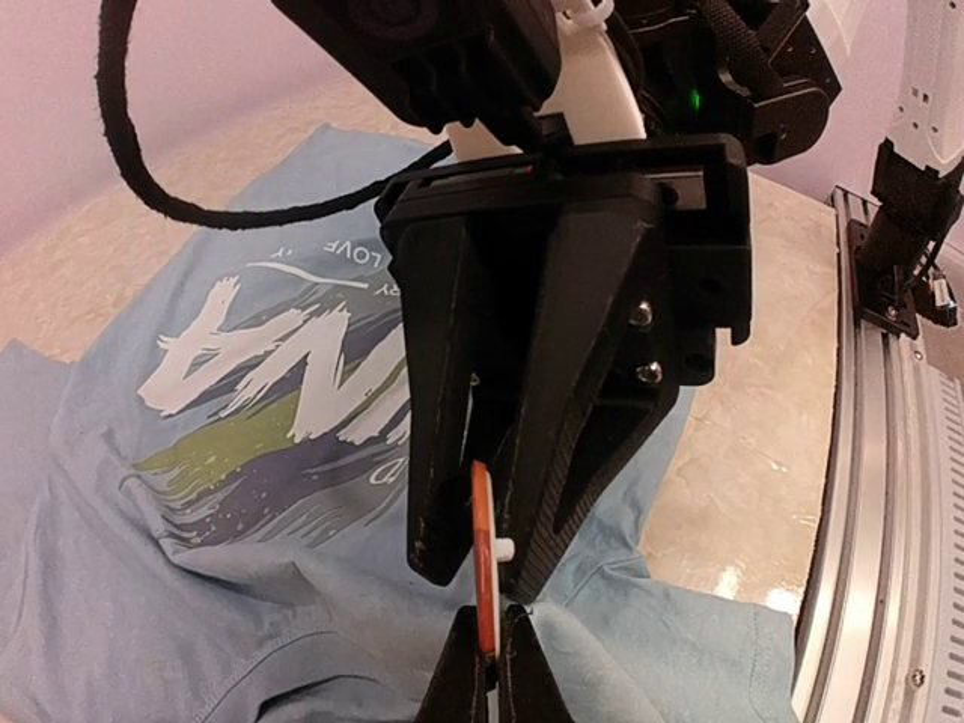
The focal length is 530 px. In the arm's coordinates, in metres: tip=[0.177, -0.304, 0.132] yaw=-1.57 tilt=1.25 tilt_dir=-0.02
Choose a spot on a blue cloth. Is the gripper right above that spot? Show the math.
Blue cloth: at (213, 571)
Going straight down, the gripper lands at: (490, 625)
Offset right in the image ≈ -0.116 m
Offset up in the image ≈ 0.049 m
Image right, in the arm's axes = (cos(yaw), sin(yaw)) = (cos(-1.57), sin(-1.57)) = (0.001, -1.000)
Image up, in the arm's axes = (-sin(yaw), cos(yaw)) = (1.000, 0.001)
Move = offset right × image right + offset up × image up = -0.116 × (0.001, -1.000) + 0.049 × (1.000, 0.001) = (0.049, 0.116) m
New position = tip + move = (0.177, -0.304) + (0.049, 0.116) = (0.226, -0.188) m
Distance to move = √(0.049² + 0.116²) = 0.126 m
Lined up (within 0.02 m)? 0.126 ≥ 0.02, so no
